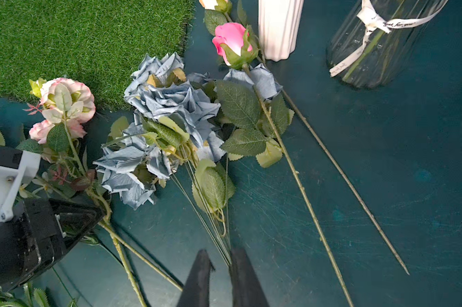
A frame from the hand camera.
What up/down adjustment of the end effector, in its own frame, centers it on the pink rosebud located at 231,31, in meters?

0.067 m up

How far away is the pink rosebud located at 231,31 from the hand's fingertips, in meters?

0.277 m

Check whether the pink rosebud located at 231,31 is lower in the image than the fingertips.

no

